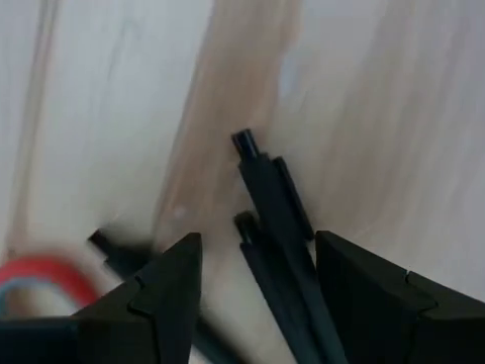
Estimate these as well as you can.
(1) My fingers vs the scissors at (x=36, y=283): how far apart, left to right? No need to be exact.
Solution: Left 3 in.
